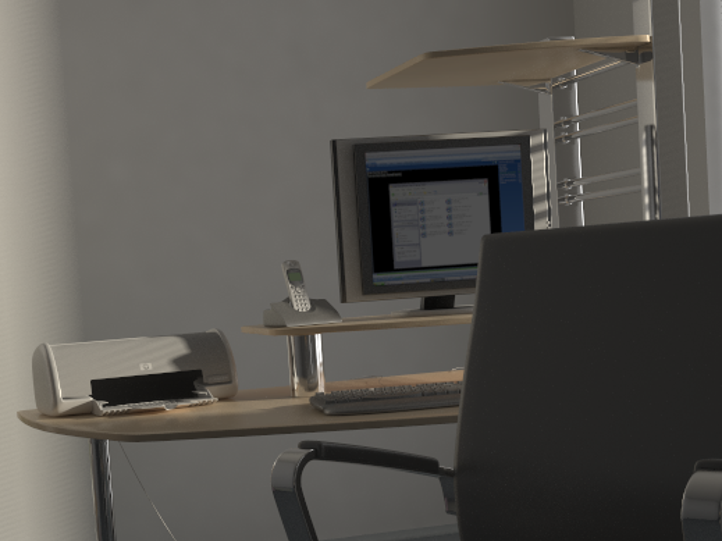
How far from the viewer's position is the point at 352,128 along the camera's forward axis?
454 cm

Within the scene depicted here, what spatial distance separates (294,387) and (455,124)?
216 cm

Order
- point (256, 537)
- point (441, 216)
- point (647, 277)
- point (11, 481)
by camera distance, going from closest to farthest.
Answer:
1. point (647, 277)
2. point (441, 216)
3. point (11, 481)
4. point (256, 537)

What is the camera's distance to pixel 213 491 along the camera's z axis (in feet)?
14.3

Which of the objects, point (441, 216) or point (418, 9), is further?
point (418, 9)

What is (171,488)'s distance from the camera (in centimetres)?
430

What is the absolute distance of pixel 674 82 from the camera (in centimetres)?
281

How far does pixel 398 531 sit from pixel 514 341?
2885 millimetres

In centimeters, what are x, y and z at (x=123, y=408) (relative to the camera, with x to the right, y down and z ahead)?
(-51, 29, 259)

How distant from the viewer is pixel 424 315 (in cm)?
287

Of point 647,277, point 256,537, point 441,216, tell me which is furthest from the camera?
point 256,537

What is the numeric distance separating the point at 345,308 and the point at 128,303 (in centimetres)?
80

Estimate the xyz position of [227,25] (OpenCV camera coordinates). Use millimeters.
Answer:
(-474, -862, 4403)

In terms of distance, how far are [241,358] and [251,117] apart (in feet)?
2.81

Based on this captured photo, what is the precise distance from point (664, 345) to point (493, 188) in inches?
51.0

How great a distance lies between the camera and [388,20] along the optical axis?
15.1 ft

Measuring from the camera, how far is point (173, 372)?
282 centimetres

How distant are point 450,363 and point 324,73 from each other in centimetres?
117

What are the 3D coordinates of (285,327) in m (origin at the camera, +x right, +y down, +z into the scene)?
(-0.17, 0.13, 2.76)

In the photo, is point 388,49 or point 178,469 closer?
point 178,469

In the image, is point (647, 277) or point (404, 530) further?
point (404, 530)

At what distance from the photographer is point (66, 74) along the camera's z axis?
13.8ft

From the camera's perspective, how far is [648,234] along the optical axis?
1734 mm
